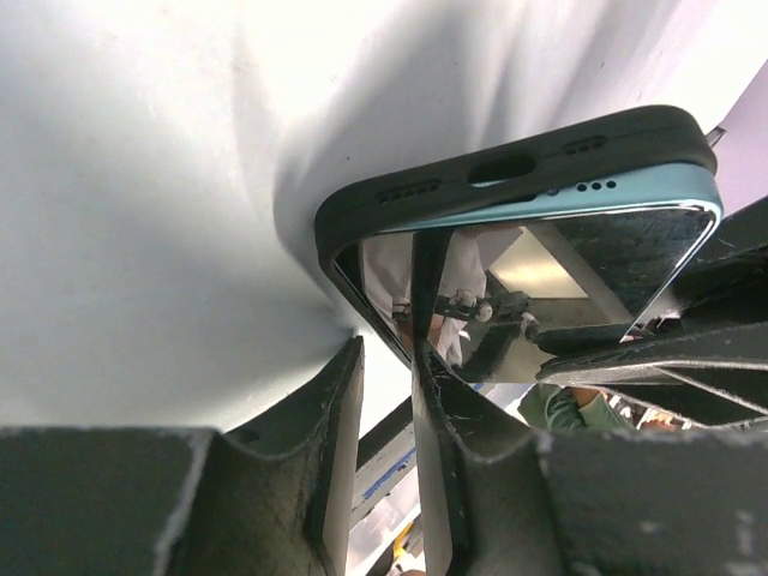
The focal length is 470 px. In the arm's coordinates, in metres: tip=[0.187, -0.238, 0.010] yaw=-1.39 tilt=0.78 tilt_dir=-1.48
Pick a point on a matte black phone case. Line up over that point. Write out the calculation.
Matte black phone case: at (646, 137)
Going straight down, the gripper lands at: (382, 347)
Error right in the picture ≈ 0.032 m
Error up in the picture ≈ 0.081 m
Picture right, in the arm's axes = (cos(yaw), sin(yaw)) = (cos(-1.39), sin(-1.39)) = (0.180, -0.984)
Picture up, in the arm's axes = (-sin(yaw), cos(yaw)) = (0.984, 0.180)
Move = error right · picture right + error up · picture up = 0.032 · (0.180, -0.984) + 0.081 · (0.984, 0.180) = (0.085, -0.017) m
Goal = tip + move = (0.187, -0.238) + (0.085, -0.017) = (0.272, -0.255) m
Distance to move = √(0.085² + (-0.017)²) = 0.087 m
Already lined up (within 0.02 m)? 0.087 ≥ 0.02, so no
